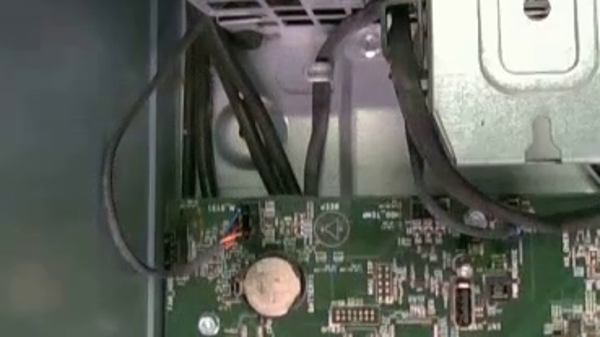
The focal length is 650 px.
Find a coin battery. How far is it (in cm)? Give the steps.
Location: (269, 287)
Edge pixels: (252, 309), (290, 262)
Size in pixels = sqrt((290 - 252)**2 + (309 - 262)**2) = 60 px
True size ~ 2.1 cm
Depth = focal length * true size / size in pixels = 650 * 2.1 / 60 = 22.8 cm
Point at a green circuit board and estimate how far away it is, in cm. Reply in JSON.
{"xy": [591, 298], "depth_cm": 22.1}
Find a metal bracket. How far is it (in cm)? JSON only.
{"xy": [534, 39], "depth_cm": 14.7}
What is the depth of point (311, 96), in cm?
24.8
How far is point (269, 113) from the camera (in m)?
0.246
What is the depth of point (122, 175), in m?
0.205
